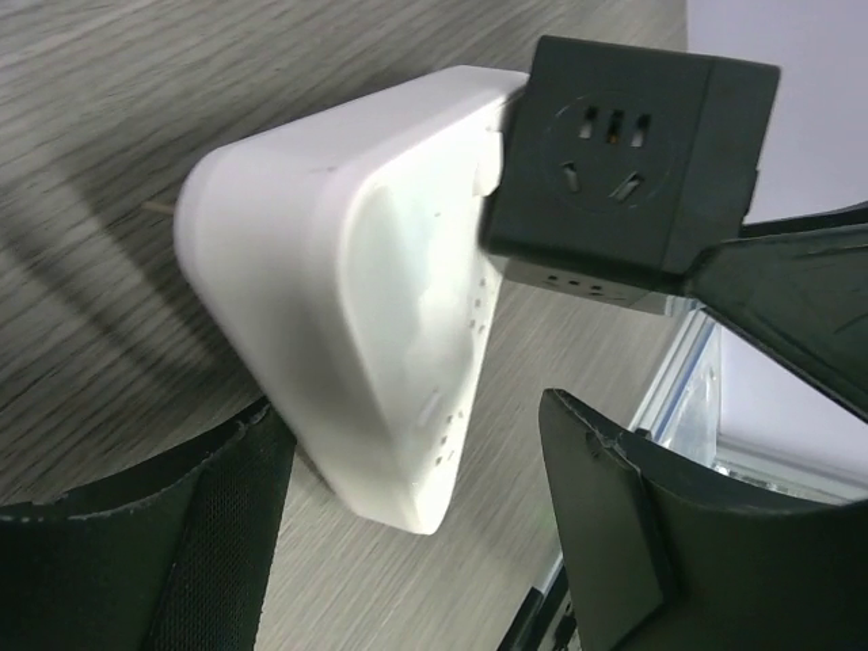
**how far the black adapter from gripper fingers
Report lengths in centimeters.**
8.3 centimetres.

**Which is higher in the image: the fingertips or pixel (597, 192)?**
Pixel (597, 192).

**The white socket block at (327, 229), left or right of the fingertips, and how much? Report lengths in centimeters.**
1.3 centimetres to the left.

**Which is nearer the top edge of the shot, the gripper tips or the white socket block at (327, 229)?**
The white socket block at (327, 229).

